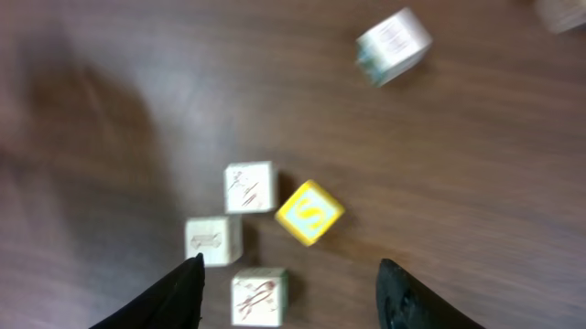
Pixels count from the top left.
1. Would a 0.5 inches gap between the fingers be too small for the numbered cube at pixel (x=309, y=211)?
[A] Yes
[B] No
A
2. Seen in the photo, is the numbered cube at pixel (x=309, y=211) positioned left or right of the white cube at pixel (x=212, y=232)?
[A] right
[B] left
A
